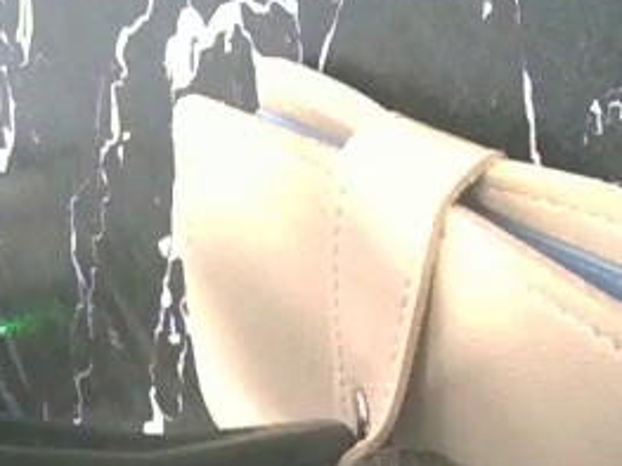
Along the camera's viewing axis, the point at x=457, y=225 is 13 centimetres out.
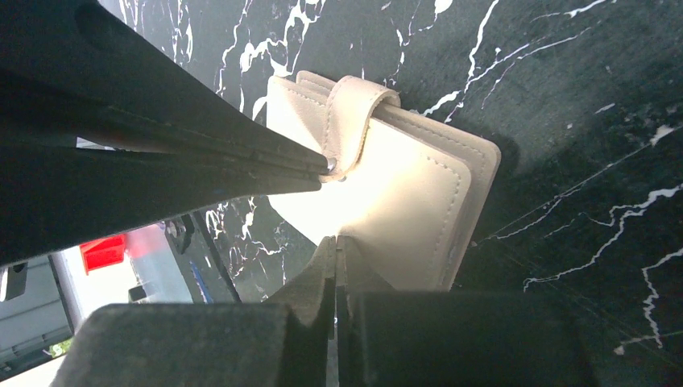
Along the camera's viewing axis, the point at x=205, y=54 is 24 centimetres out.
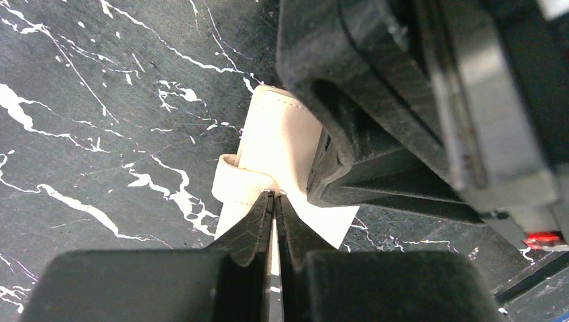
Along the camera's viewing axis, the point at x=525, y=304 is 26 centimetres out.
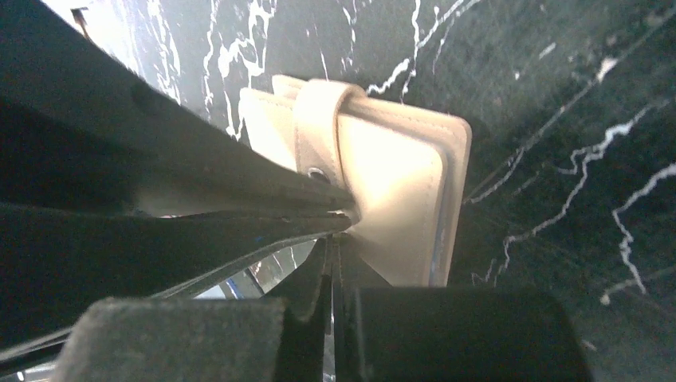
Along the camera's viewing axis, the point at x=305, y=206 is 12 centimetres out.
